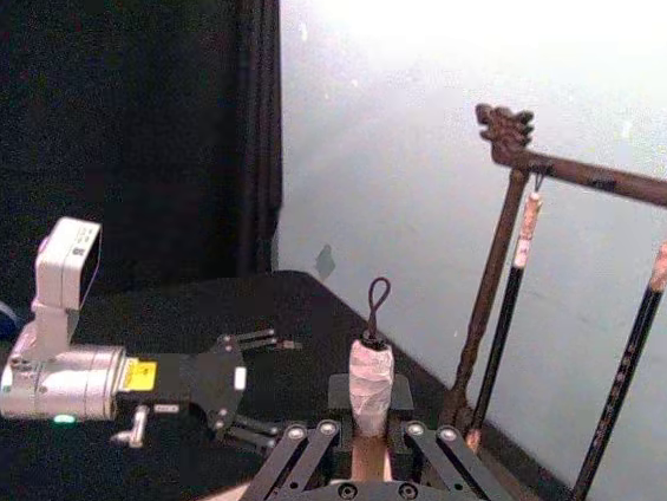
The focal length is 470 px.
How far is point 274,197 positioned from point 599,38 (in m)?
0.688

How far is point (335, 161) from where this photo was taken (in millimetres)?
790

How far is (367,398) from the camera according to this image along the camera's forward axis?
0.139 meters

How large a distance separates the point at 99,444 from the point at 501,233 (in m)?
0.444

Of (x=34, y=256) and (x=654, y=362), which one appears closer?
(x=654, y=362)

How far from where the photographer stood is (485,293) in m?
0.342

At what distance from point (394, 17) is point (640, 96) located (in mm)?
352

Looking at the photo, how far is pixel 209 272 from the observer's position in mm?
1025

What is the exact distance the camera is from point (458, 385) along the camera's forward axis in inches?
14.74

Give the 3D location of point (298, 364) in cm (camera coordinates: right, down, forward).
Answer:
(-4.8, 15.6, 64.1)

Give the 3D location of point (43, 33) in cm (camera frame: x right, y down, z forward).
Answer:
(-45.8, -34.2, 73.2)

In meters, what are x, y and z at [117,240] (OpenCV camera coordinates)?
(-0.414, -0.020, 0.900)

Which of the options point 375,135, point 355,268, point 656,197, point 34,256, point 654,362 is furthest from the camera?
point 34,256

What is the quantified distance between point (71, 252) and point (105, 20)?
2.212 feet

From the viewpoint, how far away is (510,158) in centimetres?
31.2

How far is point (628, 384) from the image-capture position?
9.93 inches

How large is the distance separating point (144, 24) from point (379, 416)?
2.834 feet

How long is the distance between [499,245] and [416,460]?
231mm

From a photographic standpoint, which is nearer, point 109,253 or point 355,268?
point 355,268

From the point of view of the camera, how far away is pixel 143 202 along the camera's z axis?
90.1 centimetres

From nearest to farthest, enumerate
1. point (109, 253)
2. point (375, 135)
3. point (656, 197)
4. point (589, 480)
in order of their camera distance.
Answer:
point (656, 197) → point (589, 480) → point (375, 135) → point (109, 253)

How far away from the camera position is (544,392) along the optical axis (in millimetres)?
497

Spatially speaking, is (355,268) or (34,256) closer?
(355,268)
